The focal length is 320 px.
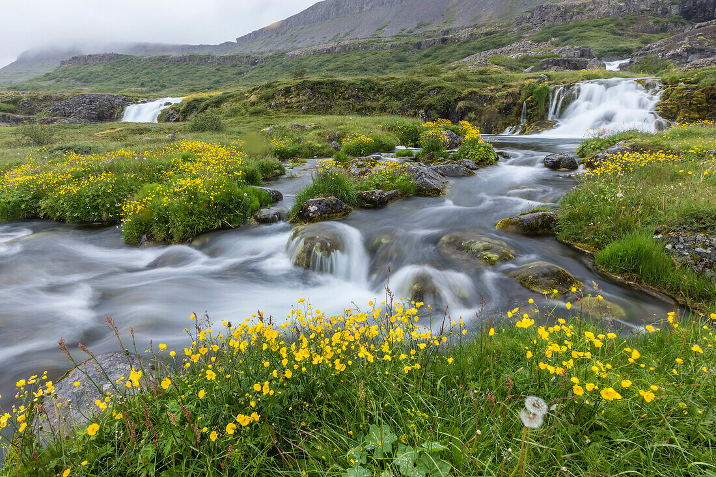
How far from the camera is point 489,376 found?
2.76m

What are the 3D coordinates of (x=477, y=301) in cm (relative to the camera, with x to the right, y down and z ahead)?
(219, 116, 584)

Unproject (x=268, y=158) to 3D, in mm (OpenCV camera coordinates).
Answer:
(-4377, -3915, 15547)

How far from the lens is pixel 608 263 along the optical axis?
245 inches

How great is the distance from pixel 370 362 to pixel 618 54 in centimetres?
10561

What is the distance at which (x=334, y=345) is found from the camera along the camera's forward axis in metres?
2.93

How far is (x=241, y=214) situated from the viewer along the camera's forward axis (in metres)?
9.74

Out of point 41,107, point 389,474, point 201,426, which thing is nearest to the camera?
point 389,474

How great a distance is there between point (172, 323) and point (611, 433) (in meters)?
6.17

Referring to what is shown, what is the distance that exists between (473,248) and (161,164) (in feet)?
39.9

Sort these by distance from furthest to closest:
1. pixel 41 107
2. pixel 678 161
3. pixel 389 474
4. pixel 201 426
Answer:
pixel 41 107 → pixel 678 161 → pixel 201 426 → pixel 389 474

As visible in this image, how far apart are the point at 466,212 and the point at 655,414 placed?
316 inches

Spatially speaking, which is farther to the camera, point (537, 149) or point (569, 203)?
point (537, 149)

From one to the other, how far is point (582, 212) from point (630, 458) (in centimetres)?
682

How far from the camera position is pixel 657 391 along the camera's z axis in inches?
90.8

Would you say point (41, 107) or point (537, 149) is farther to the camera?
point (41, 107)

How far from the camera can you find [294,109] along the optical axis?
3872 cm

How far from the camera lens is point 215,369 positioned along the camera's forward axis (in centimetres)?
290

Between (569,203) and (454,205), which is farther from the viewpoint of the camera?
(454,205)

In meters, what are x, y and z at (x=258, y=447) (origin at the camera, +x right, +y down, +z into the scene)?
(-0.71, 1.49, 2.27)

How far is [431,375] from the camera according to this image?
2.83 metres

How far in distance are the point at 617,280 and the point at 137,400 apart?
7498 mm

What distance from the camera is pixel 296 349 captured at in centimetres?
309
